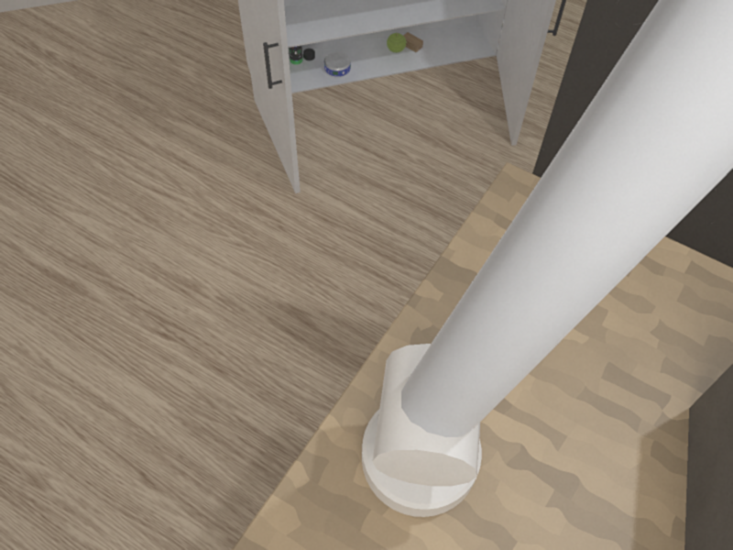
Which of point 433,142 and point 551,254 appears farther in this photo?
point 433,142

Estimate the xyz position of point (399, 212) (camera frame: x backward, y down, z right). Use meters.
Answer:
(-2.111, -0.177, 0.094)

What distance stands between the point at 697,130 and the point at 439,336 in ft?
0.931

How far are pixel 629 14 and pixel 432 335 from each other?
1.670ft

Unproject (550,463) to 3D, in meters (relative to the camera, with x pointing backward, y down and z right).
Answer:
(-0.779, 0.196, 0.191)

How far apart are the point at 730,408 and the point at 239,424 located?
1.259 meters

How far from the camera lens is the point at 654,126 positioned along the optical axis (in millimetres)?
316

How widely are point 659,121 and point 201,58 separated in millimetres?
2310

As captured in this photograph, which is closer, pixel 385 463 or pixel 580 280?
pixel 580 280

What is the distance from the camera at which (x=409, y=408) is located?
0.629 meters

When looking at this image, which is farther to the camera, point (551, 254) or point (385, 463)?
point (385, 463)

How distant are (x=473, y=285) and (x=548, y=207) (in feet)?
0.374

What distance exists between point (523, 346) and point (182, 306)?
156.5 cm

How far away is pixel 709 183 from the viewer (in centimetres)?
33.7

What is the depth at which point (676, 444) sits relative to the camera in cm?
79.3

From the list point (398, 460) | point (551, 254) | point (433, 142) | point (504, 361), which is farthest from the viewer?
point (433, 142)

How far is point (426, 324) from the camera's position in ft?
2.836

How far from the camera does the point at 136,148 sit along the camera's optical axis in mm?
2218

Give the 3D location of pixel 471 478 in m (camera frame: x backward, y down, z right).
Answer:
(-0.656, 0.177, 0.092)

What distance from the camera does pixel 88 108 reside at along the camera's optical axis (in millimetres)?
2302

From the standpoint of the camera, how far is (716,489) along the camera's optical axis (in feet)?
2.266

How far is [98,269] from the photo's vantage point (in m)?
1.988

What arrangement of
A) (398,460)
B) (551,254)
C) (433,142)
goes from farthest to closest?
(433,142) → (398,460) → (551,254)
